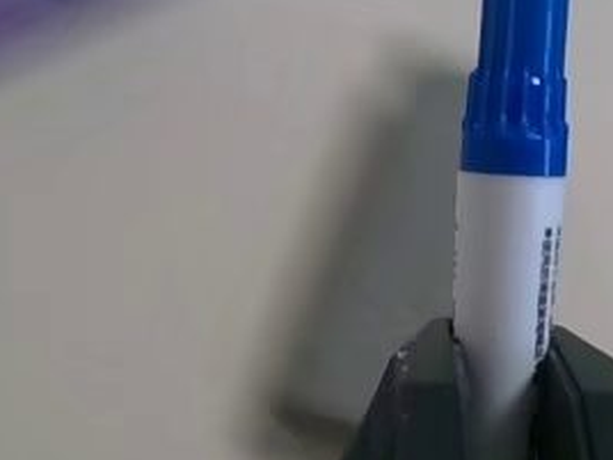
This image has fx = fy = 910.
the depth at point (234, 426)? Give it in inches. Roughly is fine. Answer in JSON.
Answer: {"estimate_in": 13}
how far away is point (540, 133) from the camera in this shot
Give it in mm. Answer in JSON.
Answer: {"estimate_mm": 113}
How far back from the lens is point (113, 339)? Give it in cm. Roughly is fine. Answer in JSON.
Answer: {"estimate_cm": 33}
